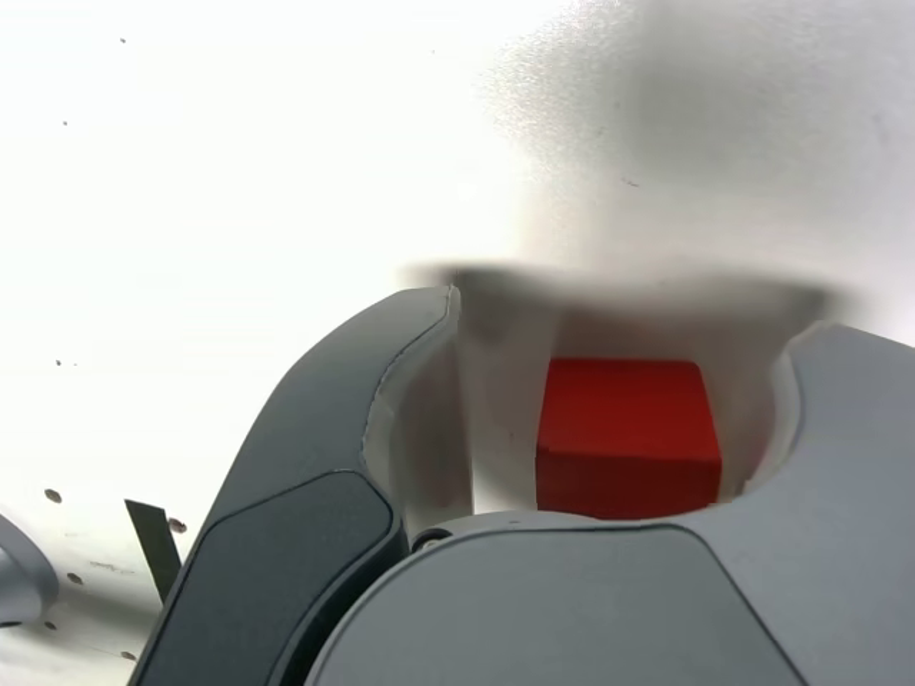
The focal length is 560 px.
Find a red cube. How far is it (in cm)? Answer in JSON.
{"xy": [626, 443], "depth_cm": 12.1}
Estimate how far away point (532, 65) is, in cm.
12.4
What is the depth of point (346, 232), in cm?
15.5
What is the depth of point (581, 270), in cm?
14.7
